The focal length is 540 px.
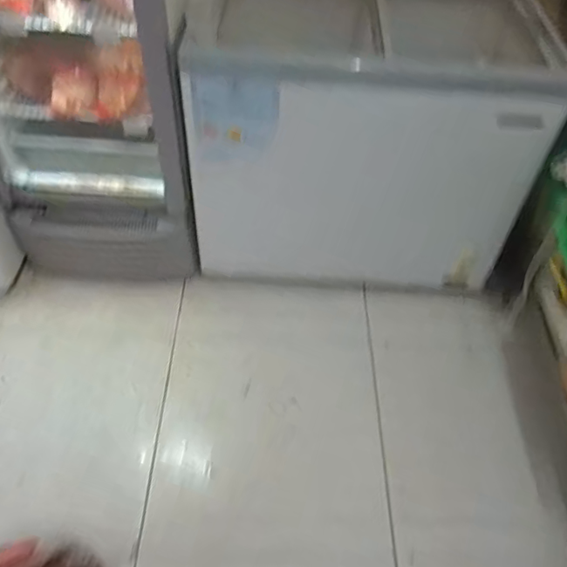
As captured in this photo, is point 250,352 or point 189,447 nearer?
point 189,447

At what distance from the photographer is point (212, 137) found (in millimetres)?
1362

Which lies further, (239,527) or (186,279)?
(186,279)

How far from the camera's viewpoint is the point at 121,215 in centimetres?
165.7

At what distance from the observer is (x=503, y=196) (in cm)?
146.5

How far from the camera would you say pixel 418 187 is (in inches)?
58.74

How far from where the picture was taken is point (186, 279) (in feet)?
5.96

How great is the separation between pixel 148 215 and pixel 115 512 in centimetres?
81.1

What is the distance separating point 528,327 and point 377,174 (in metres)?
0.64

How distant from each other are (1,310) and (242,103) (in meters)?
1.03

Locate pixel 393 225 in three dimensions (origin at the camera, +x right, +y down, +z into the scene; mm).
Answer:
(329, -173, 1598)

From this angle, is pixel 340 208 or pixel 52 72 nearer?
pixel 52 72

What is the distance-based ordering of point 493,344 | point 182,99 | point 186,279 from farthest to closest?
point 186,279
point 493,344
point 182,99

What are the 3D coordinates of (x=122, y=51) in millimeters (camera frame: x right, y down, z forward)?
(-401, -579, 1321)

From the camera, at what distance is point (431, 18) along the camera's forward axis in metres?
1.51

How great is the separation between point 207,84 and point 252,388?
2.805ft

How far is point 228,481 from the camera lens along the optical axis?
141.5 cm

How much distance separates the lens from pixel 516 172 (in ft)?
4.60

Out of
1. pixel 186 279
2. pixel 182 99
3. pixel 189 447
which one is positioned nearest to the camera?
pixel 182 99

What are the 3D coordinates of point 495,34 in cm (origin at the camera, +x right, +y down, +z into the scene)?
(61.1, -71.6, 150.8)

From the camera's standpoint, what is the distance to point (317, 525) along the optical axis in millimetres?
1348

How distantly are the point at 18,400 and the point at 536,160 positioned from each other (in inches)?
61.22

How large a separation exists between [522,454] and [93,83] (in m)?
1.51
